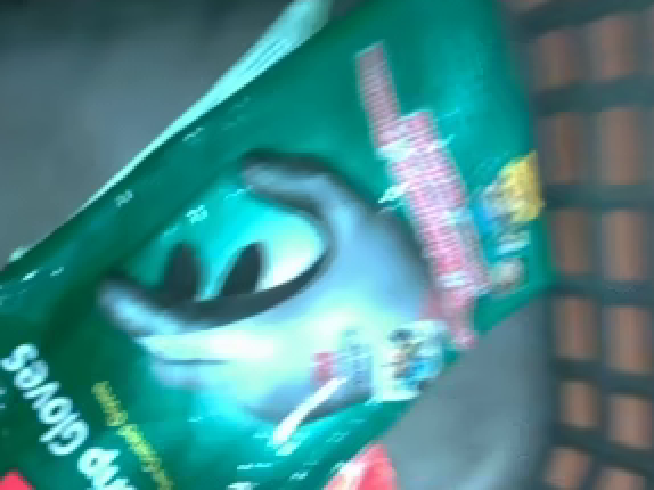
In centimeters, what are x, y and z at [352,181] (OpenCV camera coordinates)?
(0.7, -1.8, 22.1)

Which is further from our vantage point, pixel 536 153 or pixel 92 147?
pixel 536 153

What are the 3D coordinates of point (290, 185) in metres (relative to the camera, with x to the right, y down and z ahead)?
(-0.011, -0.016, 0.208)

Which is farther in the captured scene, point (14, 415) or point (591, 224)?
point (591, 224)

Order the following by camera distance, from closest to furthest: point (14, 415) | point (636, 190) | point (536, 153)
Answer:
point (14, 415), point (636, 190), point (536, 153)

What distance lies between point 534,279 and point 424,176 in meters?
0.080

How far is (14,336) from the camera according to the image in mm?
158

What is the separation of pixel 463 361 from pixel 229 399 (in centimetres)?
12.3

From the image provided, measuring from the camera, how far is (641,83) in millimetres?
249

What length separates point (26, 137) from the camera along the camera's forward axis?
22.2 centimetres

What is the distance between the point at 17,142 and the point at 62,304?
7.8 cm

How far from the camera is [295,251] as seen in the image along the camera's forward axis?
0.697 ft

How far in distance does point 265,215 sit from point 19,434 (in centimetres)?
8.6

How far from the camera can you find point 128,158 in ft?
0.774

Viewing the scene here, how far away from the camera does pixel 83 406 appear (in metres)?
0.176

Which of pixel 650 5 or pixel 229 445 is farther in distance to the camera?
pixel 650 5

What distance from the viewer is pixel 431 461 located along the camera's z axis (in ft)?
0.989

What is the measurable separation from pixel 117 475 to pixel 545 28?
0.670ft

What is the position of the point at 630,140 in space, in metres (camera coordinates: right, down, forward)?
(0.098, -0.034, 0.258)

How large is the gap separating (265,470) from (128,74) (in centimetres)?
13.1

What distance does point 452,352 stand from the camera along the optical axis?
26.1cm

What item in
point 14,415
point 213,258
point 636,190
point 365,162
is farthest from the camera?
point 636,190

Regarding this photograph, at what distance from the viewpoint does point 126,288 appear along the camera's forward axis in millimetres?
180
